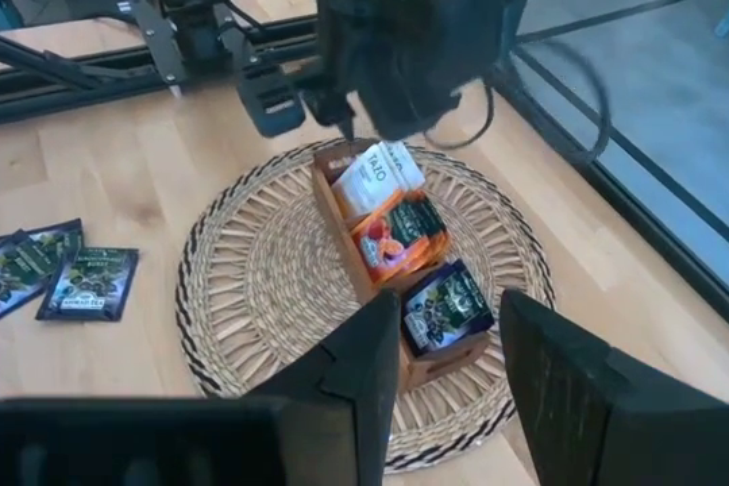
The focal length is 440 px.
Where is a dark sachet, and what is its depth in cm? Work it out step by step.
Position in the image: (446, 304)
Edges: (424, 279), (458, 342)
Apparent size = √((458 - 424)² + (342 - 279)²) = 72 px
Real size ≈ 6.3 cm
Distance = focal length × real size / apparent size = 440 × 6.3 / 72 = 38.5 cm
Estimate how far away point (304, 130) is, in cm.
55.6
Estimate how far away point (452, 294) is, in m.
0.38
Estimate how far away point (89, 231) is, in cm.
44.1
